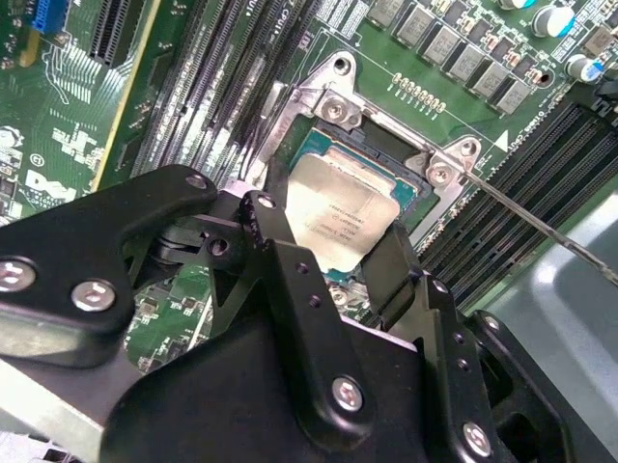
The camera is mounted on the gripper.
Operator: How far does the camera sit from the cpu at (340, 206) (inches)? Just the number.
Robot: 5.7
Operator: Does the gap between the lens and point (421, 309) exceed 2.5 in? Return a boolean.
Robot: true
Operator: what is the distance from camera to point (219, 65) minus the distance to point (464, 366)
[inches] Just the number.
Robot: 1.5
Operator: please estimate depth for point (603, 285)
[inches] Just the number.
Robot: 5.7
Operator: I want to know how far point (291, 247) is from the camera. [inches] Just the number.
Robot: 3.7
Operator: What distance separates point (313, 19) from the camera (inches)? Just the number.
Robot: 4.7
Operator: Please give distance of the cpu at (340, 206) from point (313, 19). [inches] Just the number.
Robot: 2.5
